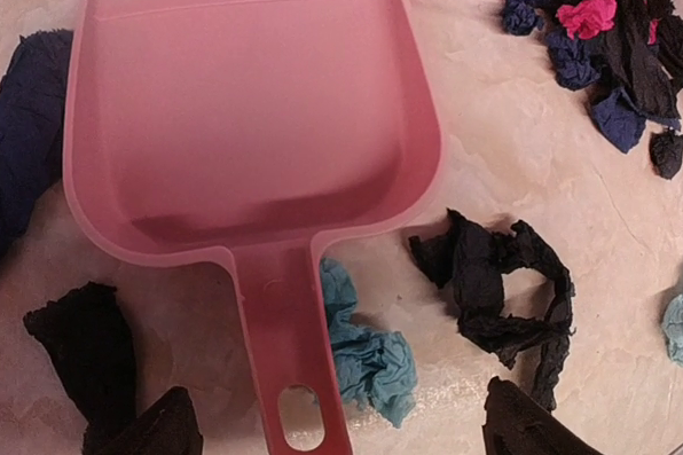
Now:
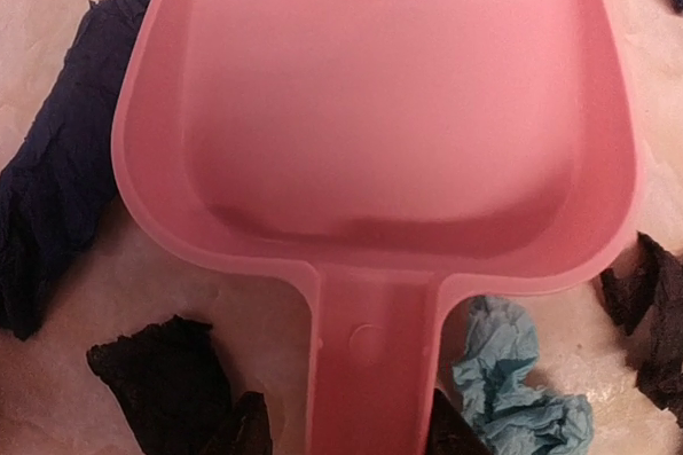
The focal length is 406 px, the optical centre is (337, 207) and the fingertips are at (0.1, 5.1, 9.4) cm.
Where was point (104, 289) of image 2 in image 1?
[36, 266]
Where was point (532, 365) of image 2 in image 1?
[353, 308]
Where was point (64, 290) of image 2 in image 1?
[3, 270]
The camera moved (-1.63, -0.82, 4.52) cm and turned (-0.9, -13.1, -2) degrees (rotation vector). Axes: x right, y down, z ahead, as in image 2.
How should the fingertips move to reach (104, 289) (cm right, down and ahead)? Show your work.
In image 1: (36, 266)
Lens distortion: too large to triangulate
Estimated depth ≈ 11.6 cm
Right of the camera ≈ -7.6 cm
Down from the camera ≈ 2.7 cm
From the fingertips = (right, down, depth) − fingertips = (-7.6, 2.7, 11.6) − (0.1, 5.1, 9.4) = (-7.7, -2.4, 2.2) cm
Between the fingers? no
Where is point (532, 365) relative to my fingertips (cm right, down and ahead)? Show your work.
In image 1: (353, 308)
Lens distortion: too large to triangulate
Estimated depth ≈ 9.8 cm
Right of the camera ≈ 5.4 cm
Down from the camera ≈ 4.4 cm
From the fingertips = (right, down, depth) − fingertips = (5.4, 4.4, 9.8) − (0.1, 5.1, 9.4) = (5.3, -0.7, 0.4) cm
Between the fingers? no
